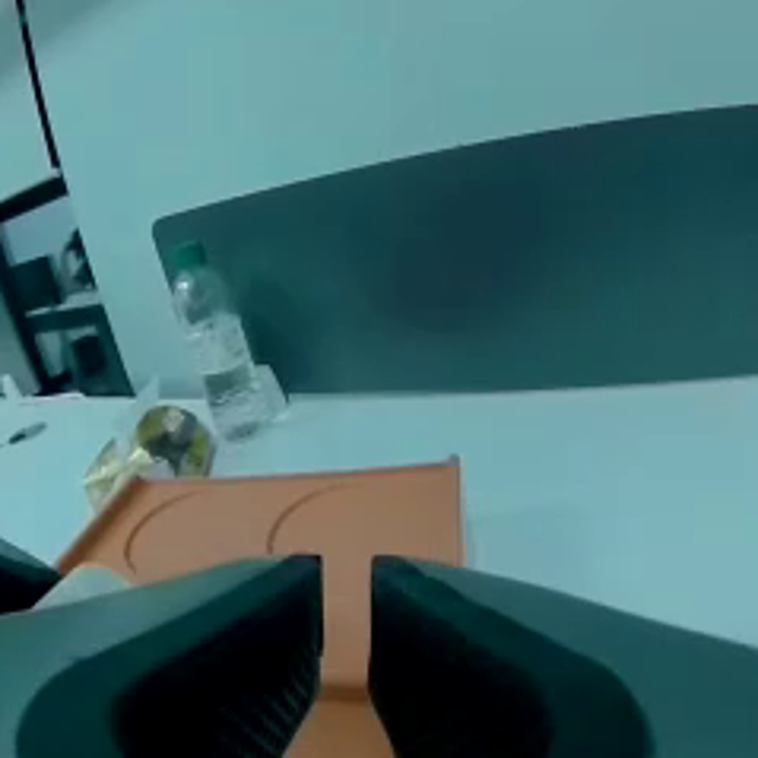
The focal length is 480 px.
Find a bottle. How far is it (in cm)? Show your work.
Position in the image: (201, 296)
Opposite edges: (185, 247), (249, 433)
Apparent span = sqrt((249 - 185)^2 + (433 - 247)^2) = 197 px
Actual span ≈ 21.7 cm
Distance = focal length * actual span / apparent span = 480 * 21.7 / 197 = 52.9 cm
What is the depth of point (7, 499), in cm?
50.0
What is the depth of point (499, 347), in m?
0.466
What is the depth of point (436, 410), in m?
0.494
